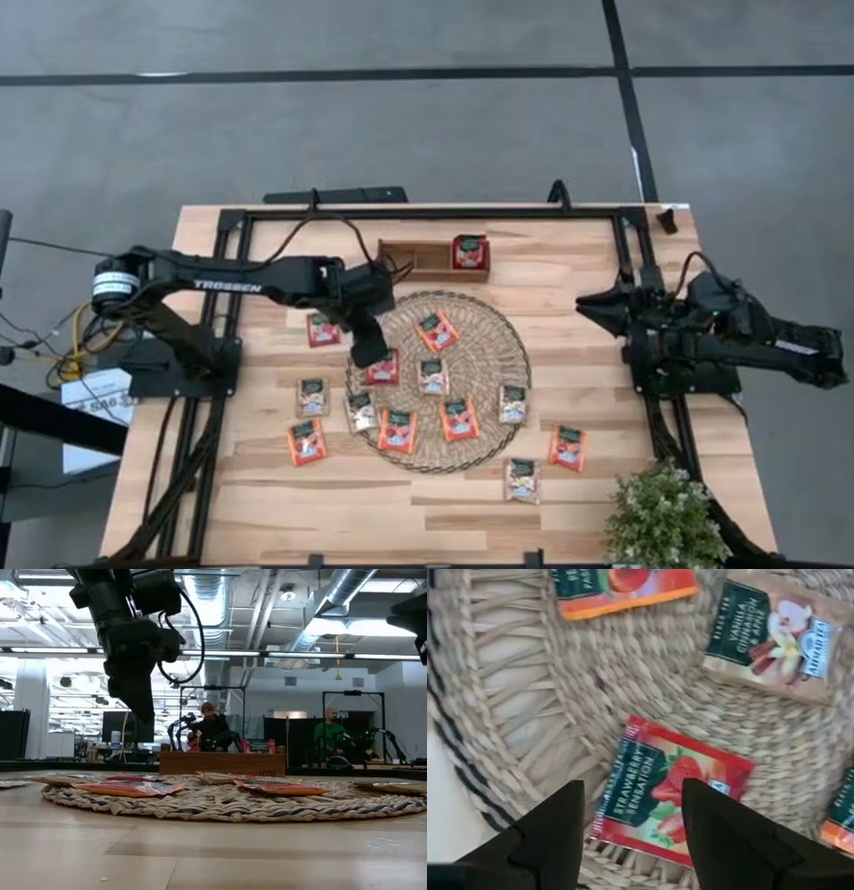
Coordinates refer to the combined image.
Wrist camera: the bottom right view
1. how far should the hand go to the side and up or down to be in front of the orange sachet at column 618, row 572
3 mm to the left and 72 mm up
2. lateral offset of the red strawberry sachet at column 669, row 795 from the gripper fingers?
25 mm to the right
3. Find the distance between the orange sachet at column 618, row 572 and the camera.
roughly 187 mm
4. How much does the wrist need to advance for the fingertips to be even with the red strawberry sachet at column 669, row 795?
roughly 74 mm
